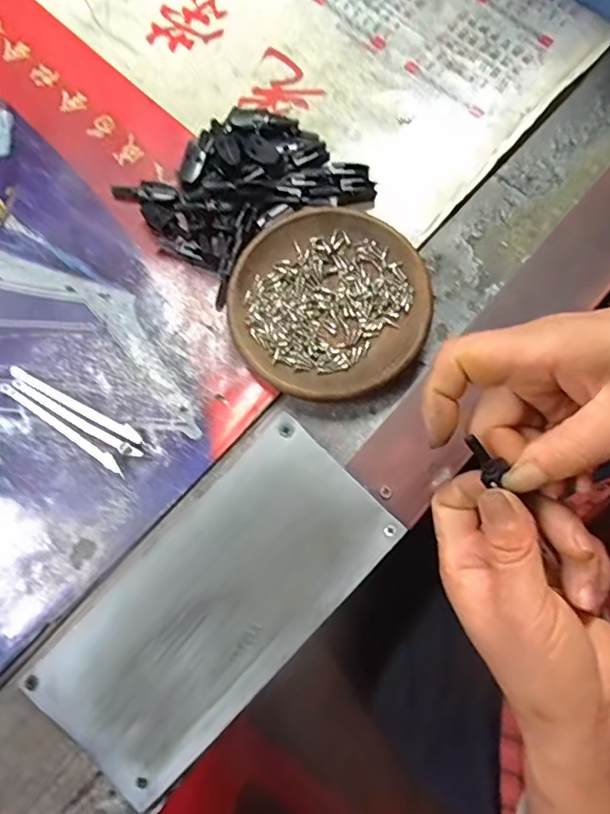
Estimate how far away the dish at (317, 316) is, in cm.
31.9
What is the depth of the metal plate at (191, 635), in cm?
29.3
